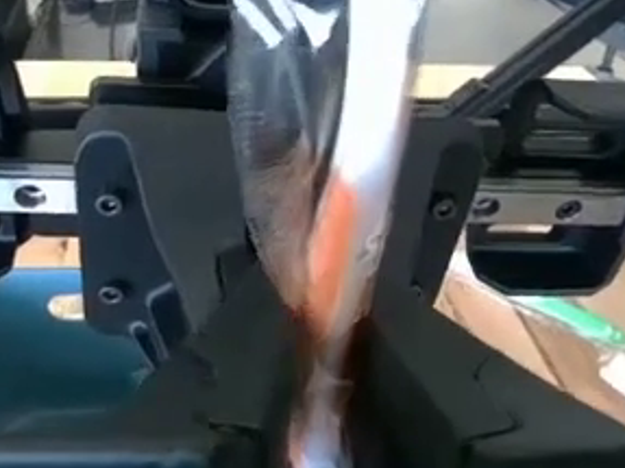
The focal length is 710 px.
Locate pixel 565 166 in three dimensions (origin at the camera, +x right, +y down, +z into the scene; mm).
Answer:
(58, -16, 168)

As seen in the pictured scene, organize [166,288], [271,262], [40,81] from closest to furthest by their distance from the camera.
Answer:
[271,262], [166,288], [40,81]

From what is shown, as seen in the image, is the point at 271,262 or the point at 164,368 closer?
the point at 164,368

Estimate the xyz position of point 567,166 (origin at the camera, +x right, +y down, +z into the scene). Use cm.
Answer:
(5.8, -1.6, 16.8)

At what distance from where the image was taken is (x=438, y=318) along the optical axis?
8.6cm

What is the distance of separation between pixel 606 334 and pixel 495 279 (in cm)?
26.0

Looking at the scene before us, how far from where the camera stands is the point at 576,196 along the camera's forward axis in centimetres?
16.6

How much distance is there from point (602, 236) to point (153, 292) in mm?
110

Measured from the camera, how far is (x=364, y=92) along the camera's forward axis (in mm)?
81

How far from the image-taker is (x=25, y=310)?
0.301 m

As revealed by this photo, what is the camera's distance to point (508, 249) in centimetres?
18.6

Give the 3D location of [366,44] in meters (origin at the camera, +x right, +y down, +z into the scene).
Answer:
(0.006, -0.022, 0.079)

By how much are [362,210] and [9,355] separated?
271 millimetres

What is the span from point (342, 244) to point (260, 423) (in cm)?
2.9

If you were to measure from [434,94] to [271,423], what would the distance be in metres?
0.593

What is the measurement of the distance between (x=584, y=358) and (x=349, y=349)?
1.143 feet

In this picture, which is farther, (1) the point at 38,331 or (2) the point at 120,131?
(1) the point at 38,331

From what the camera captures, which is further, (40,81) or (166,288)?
(40,81)

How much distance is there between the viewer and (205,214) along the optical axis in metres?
0.124

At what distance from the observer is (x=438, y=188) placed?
140 mm

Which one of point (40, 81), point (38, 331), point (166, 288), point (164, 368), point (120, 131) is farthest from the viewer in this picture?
point (40, 81)

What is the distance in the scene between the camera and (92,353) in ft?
1.048

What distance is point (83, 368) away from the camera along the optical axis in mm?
323
